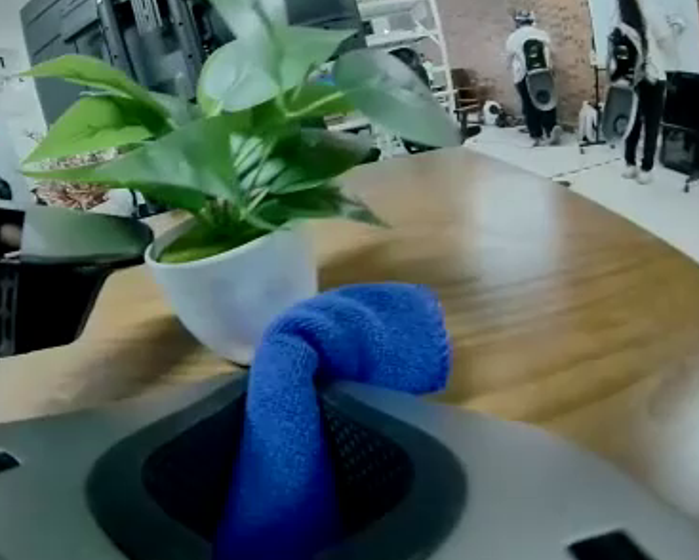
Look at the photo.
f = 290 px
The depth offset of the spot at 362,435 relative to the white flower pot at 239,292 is -0.06 meters.
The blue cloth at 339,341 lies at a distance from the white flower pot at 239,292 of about 0.06 meters.
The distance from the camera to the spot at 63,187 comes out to 0.36 meters.
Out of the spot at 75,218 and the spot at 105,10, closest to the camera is the spot at 75,218.
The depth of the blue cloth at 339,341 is 0.11 meters.
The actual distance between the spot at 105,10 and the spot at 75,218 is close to 0.87 meters.
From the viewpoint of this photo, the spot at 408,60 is 1.71 meters away.
